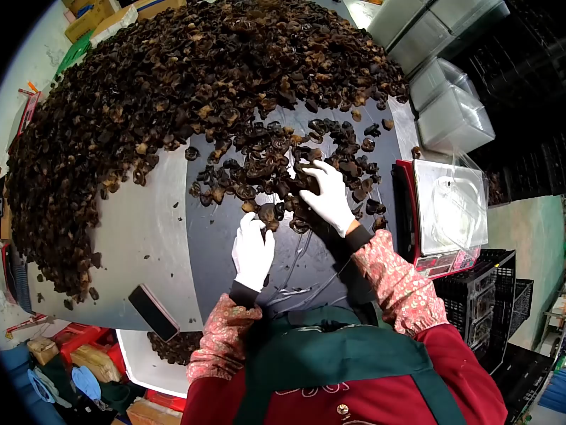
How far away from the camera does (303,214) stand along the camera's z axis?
47.2 cm

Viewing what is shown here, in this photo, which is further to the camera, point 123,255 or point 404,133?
point 404,133

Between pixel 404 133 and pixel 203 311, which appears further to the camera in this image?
pixel 404 133

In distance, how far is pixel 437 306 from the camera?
264mm

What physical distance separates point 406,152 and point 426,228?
0.249 m

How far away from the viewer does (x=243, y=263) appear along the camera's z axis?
41.6 centimetres

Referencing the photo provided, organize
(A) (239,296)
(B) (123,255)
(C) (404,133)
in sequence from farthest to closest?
(C) (404,133), (B) (123,255), (A) (239,296)

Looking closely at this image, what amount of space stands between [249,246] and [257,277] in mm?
63

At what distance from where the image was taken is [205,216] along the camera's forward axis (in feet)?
1.570

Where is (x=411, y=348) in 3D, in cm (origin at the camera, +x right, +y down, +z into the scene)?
(16.3, 17.8, 20.3)

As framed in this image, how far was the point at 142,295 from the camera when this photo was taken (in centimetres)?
43.8

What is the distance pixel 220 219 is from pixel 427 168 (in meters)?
0.500

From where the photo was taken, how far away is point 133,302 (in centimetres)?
43.9

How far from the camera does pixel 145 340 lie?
793 millimetres

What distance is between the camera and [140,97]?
40.9 centimetres

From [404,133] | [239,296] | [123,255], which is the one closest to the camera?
[239,296]

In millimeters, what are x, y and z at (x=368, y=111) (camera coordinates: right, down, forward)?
(238, -296, 541)

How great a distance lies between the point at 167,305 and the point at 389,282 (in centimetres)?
50.8

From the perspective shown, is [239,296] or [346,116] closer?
[239,296]

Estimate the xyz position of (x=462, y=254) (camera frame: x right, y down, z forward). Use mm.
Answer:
(500, 114, 444)

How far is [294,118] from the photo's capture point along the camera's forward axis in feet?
1.711

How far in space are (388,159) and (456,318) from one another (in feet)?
1.831

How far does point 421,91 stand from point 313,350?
71.6 cm
